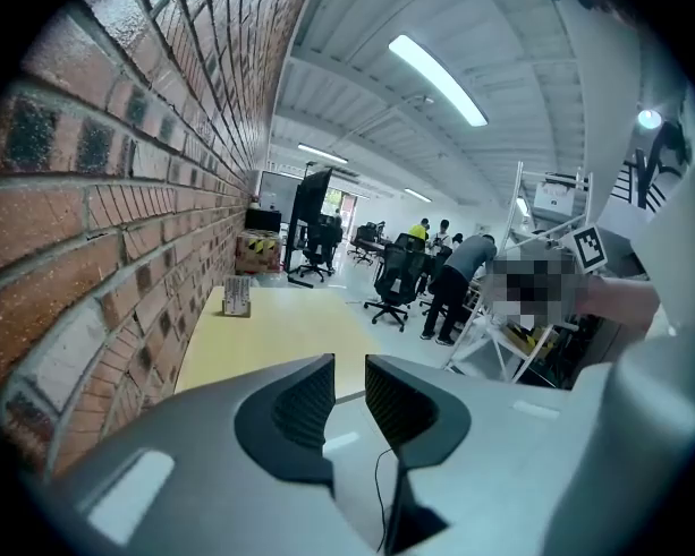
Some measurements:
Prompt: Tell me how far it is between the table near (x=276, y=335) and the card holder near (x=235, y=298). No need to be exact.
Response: 20 centimetres

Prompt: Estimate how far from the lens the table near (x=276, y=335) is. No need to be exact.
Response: 52 centimetres

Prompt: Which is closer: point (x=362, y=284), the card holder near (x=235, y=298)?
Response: The card holder near (x=235, y=298)

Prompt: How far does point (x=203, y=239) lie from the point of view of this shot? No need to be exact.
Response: 48 centimetres

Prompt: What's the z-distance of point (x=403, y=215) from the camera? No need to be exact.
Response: 479 centimetres

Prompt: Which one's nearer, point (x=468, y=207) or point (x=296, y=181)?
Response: Point (x=296, y=181)

